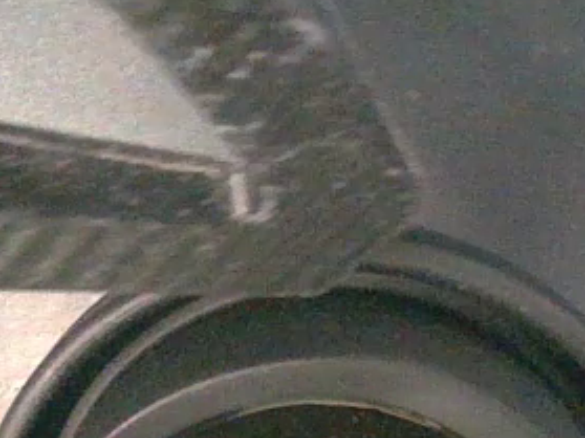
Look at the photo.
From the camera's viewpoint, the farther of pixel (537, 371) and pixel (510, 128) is pixel (510, 128).
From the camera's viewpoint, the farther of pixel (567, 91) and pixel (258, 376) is pixel (567, 91).
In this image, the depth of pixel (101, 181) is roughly 6.3 cm.
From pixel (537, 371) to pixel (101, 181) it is 5.3 cm.
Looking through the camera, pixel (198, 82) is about 5.3 cm away.
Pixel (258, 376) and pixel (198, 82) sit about 3.5 cm from each other.
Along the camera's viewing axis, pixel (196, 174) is 6.7 cm out.
